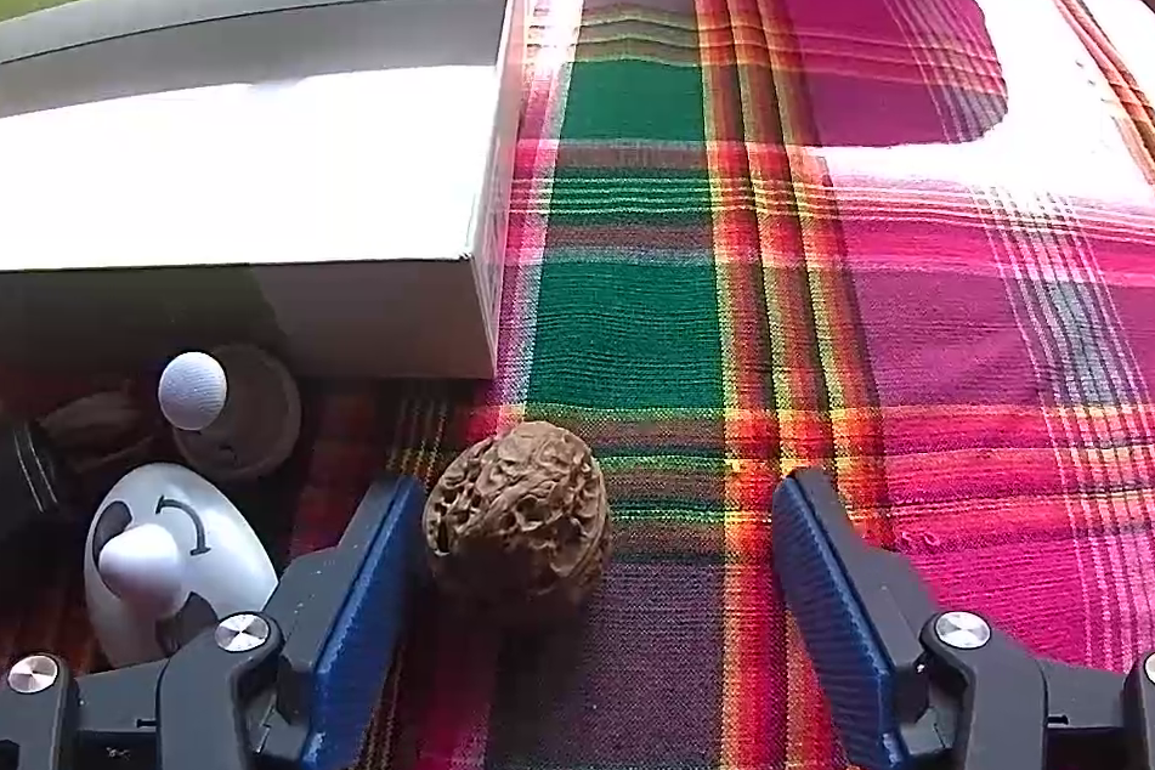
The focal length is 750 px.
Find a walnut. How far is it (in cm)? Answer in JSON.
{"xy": [520, 511], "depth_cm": 9.8}
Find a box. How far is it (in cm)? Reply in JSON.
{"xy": [256, 132], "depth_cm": 18.8}
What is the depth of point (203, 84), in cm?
20.4
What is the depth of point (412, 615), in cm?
11.3
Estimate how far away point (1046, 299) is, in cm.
15.3
